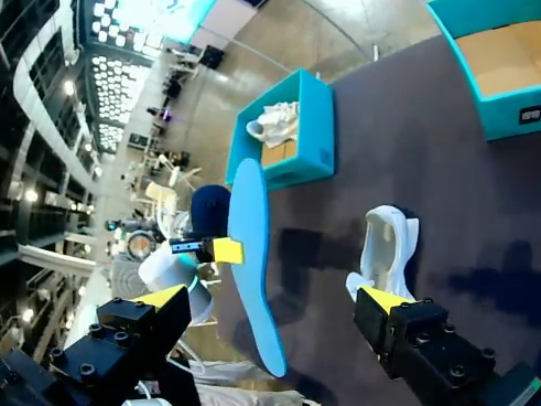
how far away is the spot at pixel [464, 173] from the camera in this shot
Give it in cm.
33.2 cm
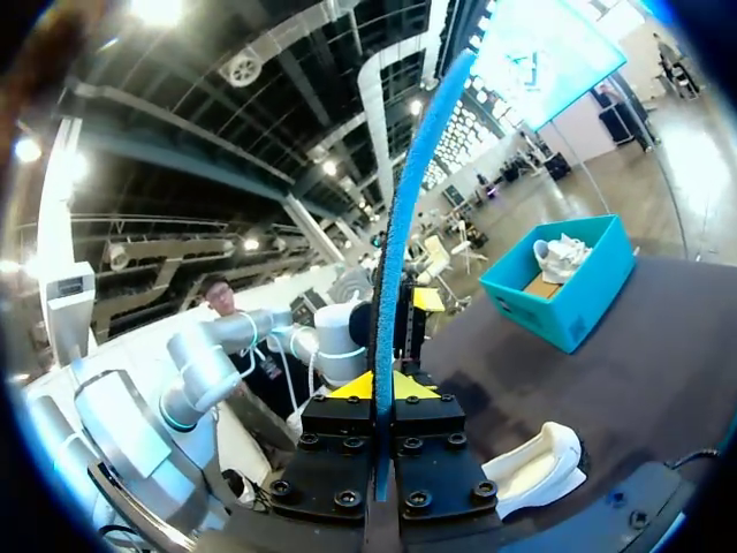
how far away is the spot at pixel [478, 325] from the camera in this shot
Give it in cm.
76.9 cm
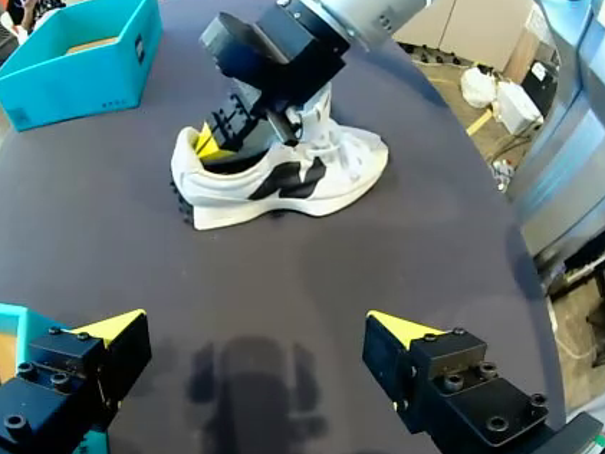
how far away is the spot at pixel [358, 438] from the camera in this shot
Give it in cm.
26.9 cm
